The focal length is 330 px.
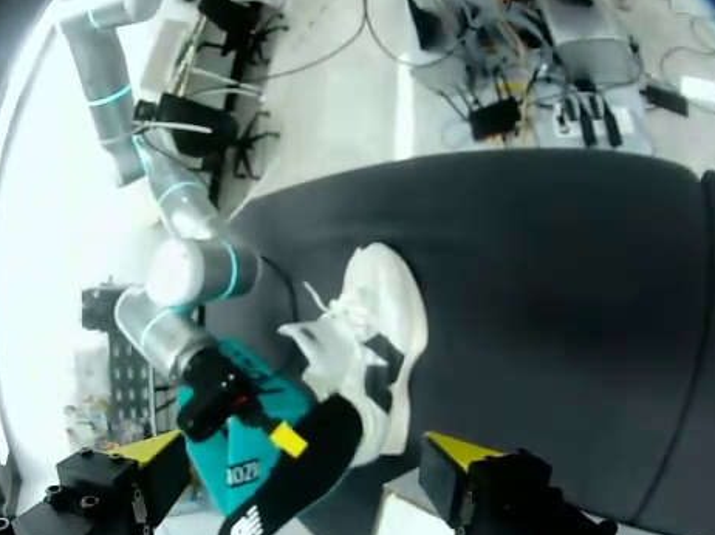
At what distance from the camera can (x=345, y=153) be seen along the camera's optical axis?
1744 millimetres

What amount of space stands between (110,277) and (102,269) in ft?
0.365

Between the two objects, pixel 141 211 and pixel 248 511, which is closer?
pixel 248 511

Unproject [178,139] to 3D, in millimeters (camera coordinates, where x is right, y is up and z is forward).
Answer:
(-1192, 945, 1920)

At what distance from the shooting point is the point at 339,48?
177.1 cm

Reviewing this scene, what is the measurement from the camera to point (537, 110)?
0.865m

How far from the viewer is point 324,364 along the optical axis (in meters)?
0.336

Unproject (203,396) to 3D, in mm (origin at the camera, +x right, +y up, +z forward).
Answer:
(-184, -154, 339)

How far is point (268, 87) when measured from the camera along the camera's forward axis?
259.8cm

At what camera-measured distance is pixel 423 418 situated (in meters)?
0.381

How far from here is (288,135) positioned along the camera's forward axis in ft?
7.321

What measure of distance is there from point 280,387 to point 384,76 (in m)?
1.633

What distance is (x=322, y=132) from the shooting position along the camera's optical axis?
1.924 meters

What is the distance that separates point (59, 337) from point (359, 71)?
3.344 m

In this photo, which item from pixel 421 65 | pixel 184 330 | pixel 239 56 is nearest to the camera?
pixel 184 330

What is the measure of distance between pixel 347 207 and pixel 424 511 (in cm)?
44.3

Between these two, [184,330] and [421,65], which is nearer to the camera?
[184,330]

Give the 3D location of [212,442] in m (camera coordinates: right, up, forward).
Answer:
(-0.385, -0.474, 0.730)

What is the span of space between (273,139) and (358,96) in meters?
0.951

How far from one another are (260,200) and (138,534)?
2.588ft

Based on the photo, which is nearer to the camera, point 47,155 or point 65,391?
point 47,155

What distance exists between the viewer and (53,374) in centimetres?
200.5

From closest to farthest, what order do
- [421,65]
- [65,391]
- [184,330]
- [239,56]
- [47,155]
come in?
1. [184,330]
2. [421,65]
3. [47,155]
4. [65,391]
5. [239,56]
